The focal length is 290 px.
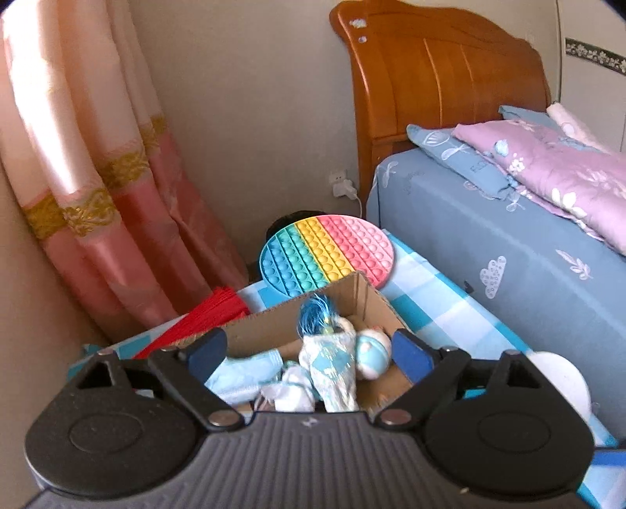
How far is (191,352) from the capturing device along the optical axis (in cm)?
10.5

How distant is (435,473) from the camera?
3.9 centimetres

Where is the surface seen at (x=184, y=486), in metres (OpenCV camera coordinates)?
(-0.022, 0.039, 0.037)

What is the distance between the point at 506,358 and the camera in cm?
7.7

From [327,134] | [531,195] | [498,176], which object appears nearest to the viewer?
[531,195]

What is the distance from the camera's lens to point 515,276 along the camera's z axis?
584 millimetres

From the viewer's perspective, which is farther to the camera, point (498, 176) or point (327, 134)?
point (327, 134)

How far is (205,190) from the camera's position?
95.6cm

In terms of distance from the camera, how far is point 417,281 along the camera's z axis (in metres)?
0.381

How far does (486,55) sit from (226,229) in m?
1.504

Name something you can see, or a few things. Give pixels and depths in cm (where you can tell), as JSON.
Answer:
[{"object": "light blue folded cloth", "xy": [245, 374], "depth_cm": 25.6}, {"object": "blue tassel", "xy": [317, 316], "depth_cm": 27.9}, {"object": "red folded fan", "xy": [204, 323]}]

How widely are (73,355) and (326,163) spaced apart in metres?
1.063

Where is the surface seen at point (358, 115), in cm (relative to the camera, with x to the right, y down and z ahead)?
(17.8, -52.6, 93.5)

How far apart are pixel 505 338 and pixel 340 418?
0.328 m

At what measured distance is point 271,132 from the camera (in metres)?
0.953

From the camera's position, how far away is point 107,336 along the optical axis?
0.473 metres

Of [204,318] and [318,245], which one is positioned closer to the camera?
[204,318]

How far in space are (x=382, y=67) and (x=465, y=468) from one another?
1.073 m
